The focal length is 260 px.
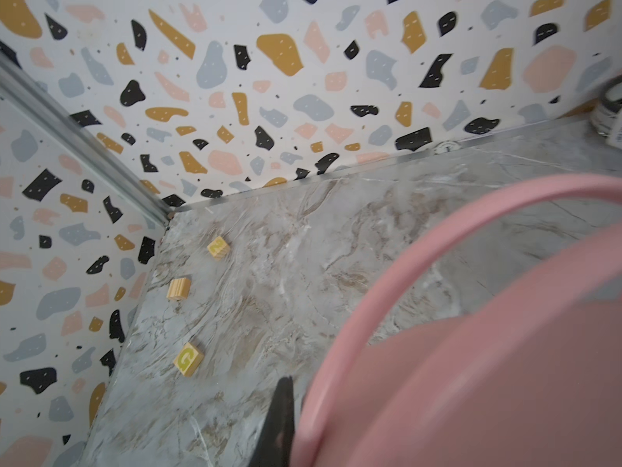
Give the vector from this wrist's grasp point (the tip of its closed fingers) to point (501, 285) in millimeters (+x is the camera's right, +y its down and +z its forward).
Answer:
(213, -1, 199)

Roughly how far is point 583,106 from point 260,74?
47.0 cm

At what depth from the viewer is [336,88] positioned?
387 millimetres

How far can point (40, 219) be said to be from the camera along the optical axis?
387 millimetres

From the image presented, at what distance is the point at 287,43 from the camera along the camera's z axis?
1.134ft

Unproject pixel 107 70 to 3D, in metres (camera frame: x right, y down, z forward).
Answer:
(-0.284, -0.212, 0.371)

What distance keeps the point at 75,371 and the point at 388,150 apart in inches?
23.91

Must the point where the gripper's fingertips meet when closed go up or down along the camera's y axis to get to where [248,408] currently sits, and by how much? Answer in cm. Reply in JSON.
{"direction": "down", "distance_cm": 13.7}

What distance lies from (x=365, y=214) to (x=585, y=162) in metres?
0.276

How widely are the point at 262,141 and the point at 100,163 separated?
0.290 m

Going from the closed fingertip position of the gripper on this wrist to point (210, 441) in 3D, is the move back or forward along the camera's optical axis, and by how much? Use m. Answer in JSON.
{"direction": "forward", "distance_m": 0.200}

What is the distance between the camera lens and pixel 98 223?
18.26 inches

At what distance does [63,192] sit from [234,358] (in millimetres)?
380

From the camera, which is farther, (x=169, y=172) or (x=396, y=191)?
(x=169, y=172)

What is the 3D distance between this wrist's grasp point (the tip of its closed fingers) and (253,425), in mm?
254

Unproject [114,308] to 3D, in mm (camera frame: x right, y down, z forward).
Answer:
(-359, 128, 465)

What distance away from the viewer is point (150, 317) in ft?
1.376

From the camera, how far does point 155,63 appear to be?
36.3cm

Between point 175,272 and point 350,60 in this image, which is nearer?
point 350,60

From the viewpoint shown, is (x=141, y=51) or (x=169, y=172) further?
(x=169, y=172)

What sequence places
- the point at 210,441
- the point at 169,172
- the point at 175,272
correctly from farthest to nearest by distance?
the point at 169,172
the point at 175,272
the point at 210,441

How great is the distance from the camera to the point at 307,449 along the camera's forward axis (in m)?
0.059

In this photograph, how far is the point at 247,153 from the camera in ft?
1.561

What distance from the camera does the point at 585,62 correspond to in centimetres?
35.6

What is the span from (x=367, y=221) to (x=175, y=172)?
37.8 cm

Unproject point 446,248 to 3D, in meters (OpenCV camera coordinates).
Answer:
(0.031, 0.003, 0.060)

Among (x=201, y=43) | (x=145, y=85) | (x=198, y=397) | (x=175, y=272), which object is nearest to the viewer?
(x=198, y=397)
